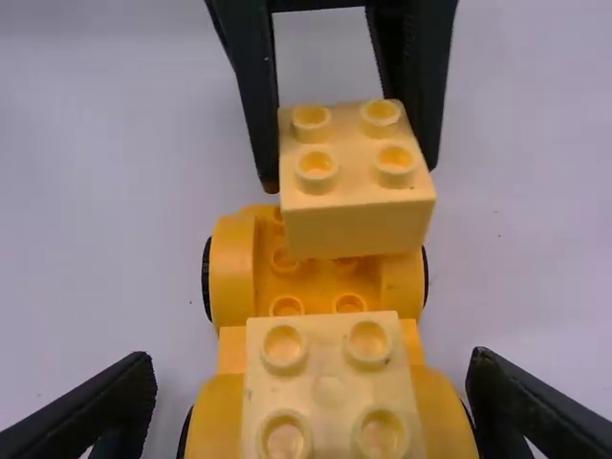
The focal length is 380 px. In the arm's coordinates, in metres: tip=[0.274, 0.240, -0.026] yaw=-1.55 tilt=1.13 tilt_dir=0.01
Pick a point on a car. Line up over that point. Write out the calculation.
Car: at (233, 277)
Going straight down, the gripper lands at: (309, 371)
Error right in the image ≈ -0.020 m
Error up in the image ≈ 0.019 m
Image right, in the arm's axes = (cos(yaw), sin(yaw)) = (cos(-1.55), sin(-1.55)) = (0.021, -1.000)
Image up, in the arm's axes = (-sin(yaw), cos(yaw)) = (1.000, 0.021)
Move = error right · image right + error up · image up = -0.020 · (0.021, -1.000) + 0.019 · (1.000, 0.021) = (0.019, 0.020) m
Target = tip + move = (0.274, 0.240) + (0.019, 0.020) = (0.293, 0.260) m
Length of the move = √(0.019² + 0.020²) = 0.028 m
Already lined up (within 0.02 m)? 0.028 ≥ 0.02, so no
